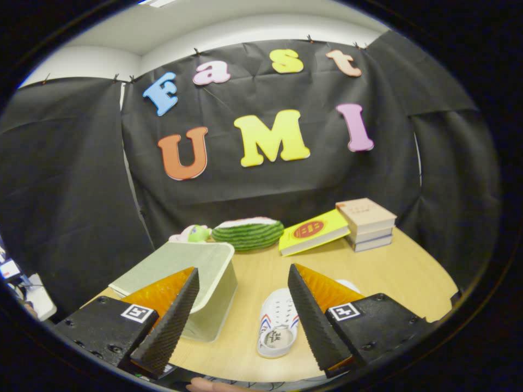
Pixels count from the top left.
(1) What depth does the camera see the small soft toy at 251,233 at? Use inches.
Solution: 26.0 inches.
(2) how long the small soft toy at 251,233 is? Use inches.
Solution: 11.4 inches.
(3) If I'm looking through this camera, how far away is the yellow book? Use inches.
Solution: 23.5 inches.
